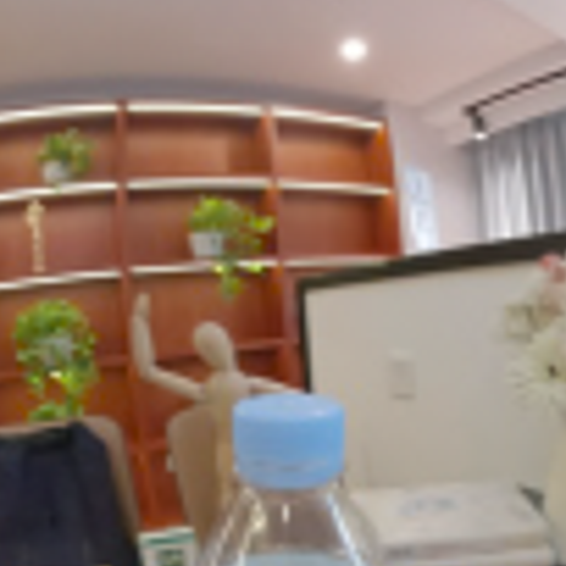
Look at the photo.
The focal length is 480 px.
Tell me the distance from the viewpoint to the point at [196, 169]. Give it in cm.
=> 260.9 cm
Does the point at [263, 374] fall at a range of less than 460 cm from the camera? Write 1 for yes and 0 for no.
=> 1
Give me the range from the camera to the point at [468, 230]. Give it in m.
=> 3.037 m
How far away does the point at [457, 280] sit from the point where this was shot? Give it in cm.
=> 87.8 cm
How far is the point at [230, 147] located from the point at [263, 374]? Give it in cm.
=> 130.2 cm
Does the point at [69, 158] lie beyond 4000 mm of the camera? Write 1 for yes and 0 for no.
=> 0
